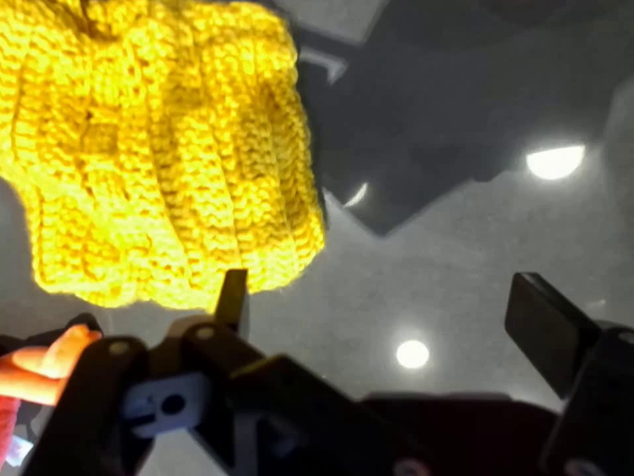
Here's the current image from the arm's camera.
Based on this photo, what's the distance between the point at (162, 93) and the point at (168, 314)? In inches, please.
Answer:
5.7 in
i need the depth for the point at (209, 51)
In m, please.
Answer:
0.215 m
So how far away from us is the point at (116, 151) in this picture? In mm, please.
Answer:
214 mm
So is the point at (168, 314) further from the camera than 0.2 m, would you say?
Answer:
Yep
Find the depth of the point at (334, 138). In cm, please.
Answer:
25.4 cm
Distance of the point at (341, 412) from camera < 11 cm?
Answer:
Yep
